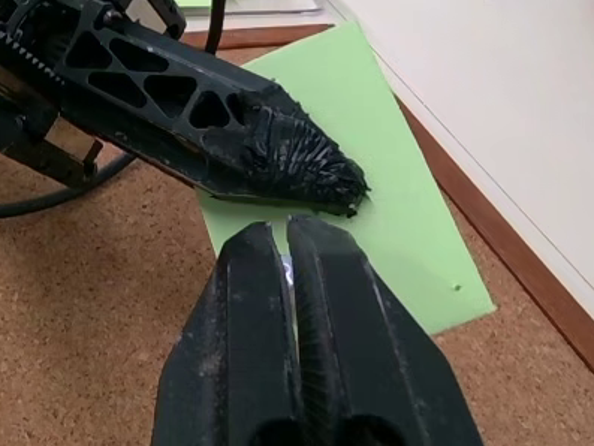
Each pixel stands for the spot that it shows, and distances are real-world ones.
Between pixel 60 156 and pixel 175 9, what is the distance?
0.054 meters

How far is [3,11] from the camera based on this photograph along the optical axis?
0.130 meters

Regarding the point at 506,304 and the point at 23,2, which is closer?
the point at 23,2

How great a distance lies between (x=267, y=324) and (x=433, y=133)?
29.1 cm

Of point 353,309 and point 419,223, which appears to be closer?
point 353,309

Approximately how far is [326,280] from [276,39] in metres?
0.299

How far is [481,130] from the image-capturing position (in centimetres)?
35.4

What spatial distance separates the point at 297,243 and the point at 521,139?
0.306 metres

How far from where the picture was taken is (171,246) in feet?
0.759

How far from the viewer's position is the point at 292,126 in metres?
0.124

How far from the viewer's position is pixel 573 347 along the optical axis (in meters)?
0.251

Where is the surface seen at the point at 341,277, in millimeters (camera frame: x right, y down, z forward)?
(5, 7, 77)

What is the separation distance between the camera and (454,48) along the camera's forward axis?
1.369 feet

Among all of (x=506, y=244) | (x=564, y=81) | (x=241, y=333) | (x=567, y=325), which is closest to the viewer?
(x=241, y=333)

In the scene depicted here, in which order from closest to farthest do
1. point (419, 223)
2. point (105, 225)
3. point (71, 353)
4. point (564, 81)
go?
point (419, 223) → point (71, 353) → point (105, 225) → point (564, 81)

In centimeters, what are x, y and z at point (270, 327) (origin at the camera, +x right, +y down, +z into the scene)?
(-0.3, 1.2, 6.8)

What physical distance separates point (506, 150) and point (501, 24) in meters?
0.166

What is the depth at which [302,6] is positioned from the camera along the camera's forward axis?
0.411 meters

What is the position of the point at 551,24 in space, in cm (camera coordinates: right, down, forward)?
(20.3, -16.0, 48.5)

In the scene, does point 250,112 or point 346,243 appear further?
point 250,112

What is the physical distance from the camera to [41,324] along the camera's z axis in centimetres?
19.5

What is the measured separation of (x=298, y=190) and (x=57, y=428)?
0.371ft

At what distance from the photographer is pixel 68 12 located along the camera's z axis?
5.34 inches
